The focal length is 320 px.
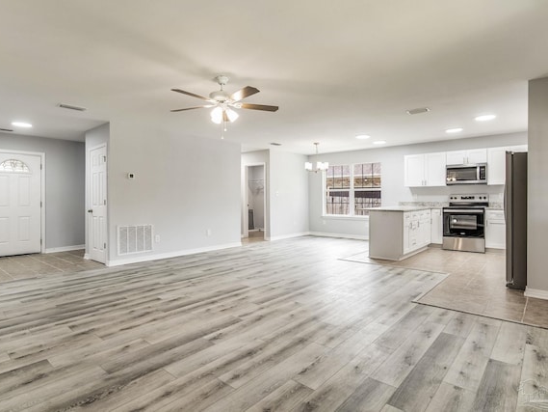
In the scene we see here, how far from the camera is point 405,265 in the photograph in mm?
5507

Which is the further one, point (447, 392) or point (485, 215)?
point (485, 215)

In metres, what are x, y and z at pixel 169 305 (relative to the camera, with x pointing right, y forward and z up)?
(-1.15, 3.48, -1.09)

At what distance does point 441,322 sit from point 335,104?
3.05 meters

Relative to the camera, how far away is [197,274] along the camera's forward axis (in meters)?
4.88

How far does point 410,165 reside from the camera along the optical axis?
26.2 ft

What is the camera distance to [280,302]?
3.59 metres

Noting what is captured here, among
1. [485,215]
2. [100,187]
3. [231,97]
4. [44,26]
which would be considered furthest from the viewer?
[485,215]

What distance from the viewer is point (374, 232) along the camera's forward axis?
20.5 ft

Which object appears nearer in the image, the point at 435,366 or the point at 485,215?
the point at 435,366

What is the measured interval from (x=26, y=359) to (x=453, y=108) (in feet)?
19.1

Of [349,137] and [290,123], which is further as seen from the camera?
[349,137]

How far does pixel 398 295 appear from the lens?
12.6ft

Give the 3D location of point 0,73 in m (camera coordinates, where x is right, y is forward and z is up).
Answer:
(-2.88, 3.29, 1.39)

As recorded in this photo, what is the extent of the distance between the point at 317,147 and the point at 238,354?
22.4 ft

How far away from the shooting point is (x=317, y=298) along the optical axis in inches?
146

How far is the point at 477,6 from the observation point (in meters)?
2.28

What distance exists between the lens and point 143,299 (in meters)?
3.67

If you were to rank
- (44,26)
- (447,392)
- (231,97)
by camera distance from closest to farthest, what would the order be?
(447,392), (44,26), (231,97)

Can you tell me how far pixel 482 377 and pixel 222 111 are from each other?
11.0ft

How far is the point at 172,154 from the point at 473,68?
503cm

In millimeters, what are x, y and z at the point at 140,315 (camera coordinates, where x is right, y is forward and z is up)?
(-1339, 3168, -1097)

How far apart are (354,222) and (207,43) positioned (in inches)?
289
